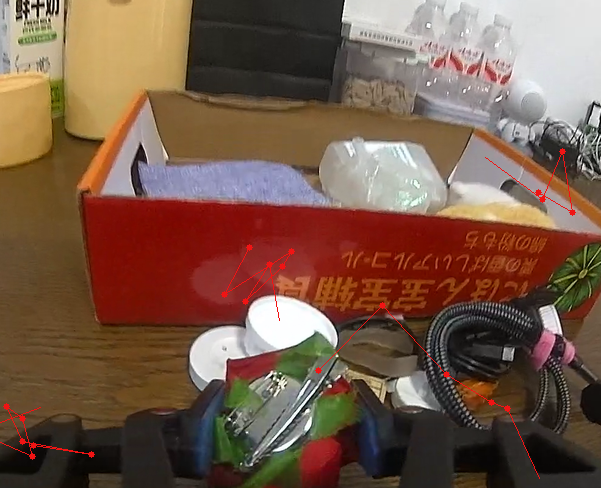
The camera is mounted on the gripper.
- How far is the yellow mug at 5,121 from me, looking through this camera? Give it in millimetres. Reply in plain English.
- 343 millimetres or so.
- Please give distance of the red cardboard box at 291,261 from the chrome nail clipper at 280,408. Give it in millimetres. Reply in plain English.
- Close to 94 millimetres.
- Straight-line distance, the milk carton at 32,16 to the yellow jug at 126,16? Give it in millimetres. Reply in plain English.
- I'd say 168 millimetres.
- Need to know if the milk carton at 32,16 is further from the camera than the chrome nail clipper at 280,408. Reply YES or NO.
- YES
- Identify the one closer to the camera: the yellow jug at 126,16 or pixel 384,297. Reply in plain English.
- Pixel 384,297, by the look of it.
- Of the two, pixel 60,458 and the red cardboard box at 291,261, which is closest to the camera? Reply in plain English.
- Pixel 60,458 is nearer the lens.
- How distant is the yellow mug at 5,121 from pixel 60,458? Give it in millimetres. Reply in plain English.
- Approximately 384 millimetres.
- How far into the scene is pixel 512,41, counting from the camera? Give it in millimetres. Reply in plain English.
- Pixel 512,41 sits about 689 millimetres away.
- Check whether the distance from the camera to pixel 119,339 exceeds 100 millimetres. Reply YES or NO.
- YES
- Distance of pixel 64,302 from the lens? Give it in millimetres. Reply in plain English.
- About 221 millimetres.
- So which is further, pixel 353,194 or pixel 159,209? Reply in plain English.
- It's pixel 353,194.
